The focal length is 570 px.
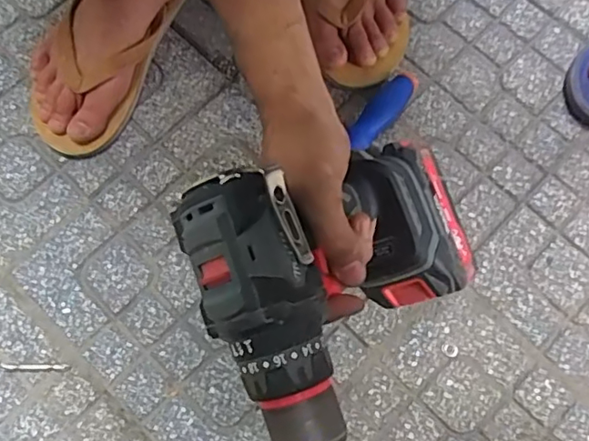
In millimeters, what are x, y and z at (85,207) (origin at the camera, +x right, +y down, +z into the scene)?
(-206, -13, 547)

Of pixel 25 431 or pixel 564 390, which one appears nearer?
pixel 25 431

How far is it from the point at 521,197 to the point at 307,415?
395 mm

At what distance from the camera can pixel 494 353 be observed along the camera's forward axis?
53.4cm

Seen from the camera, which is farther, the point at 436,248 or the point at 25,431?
the point at 25,431

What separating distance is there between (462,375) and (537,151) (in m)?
0.24

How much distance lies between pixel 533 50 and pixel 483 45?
5.3 cm

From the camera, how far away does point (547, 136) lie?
0.61m

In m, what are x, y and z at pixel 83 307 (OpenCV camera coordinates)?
(-0.198, 0.082, 0.518)

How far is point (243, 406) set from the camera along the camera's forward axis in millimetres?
504

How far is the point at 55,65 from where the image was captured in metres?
0.58

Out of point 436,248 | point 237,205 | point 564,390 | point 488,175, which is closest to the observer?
point 237,205

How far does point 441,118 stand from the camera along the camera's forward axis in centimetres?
60.3

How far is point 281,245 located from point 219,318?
47 millimetres

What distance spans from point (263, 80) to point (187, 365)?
10.91 inches

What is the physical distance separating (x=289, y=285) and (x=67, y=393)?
0.32 metres

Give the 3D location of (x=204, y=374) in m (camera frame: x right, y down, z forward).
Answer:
(-0.082, 0.140, 0.508)

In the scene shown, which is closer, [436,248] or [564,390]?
[436,248]

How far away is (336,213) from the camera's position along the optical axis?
1.045 feet

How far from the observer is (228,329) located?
272 mm

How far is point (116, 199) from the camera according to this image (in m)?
0.55

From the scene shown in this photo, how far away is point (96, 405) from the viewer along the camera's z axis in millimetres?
494

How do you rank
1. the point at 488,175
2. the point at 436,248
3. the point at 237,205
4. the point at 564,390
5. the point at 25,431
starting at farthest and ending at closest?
1. the point at 488,175
2. the point at 564,390
3. the point at 25,431
4. the point at 436,248
5. the point at 237,205
